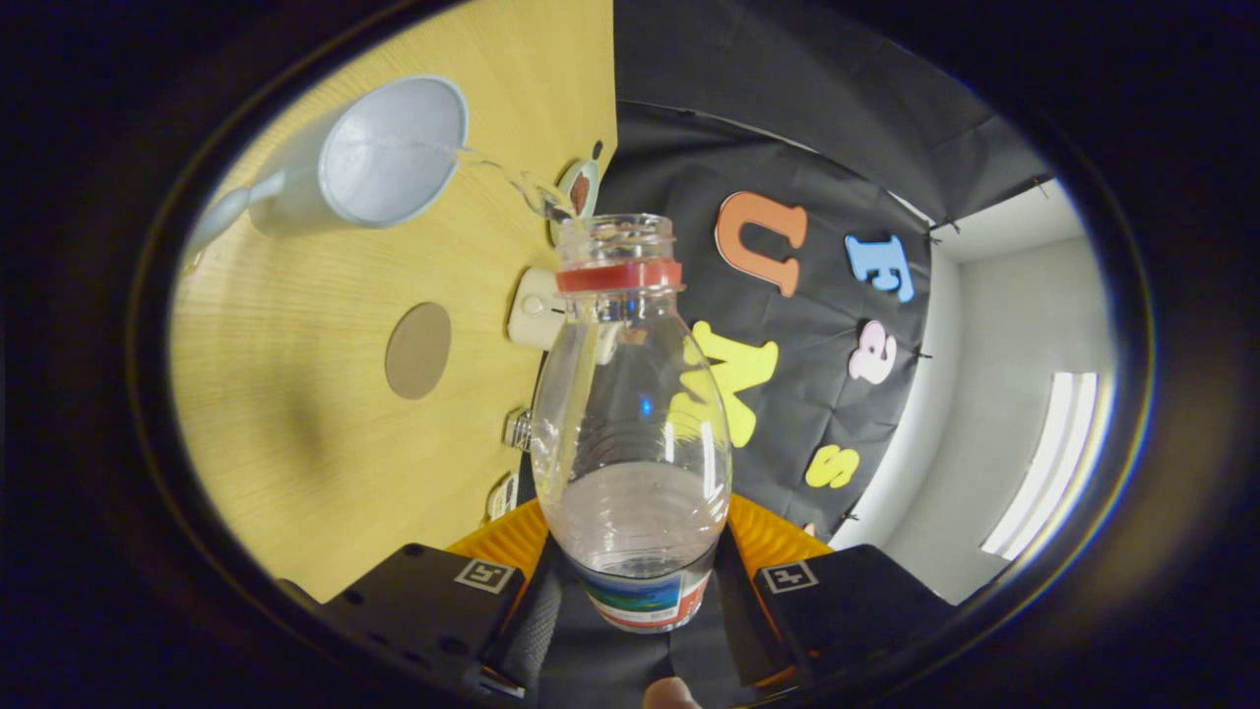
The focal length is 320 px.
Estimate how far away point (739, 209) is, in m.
0.812
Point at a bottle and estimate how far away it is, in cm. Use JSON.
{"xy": [627, 426], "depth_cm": 8.1}
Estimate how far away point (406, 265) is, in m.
0.227
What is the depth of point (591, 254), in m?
0.079
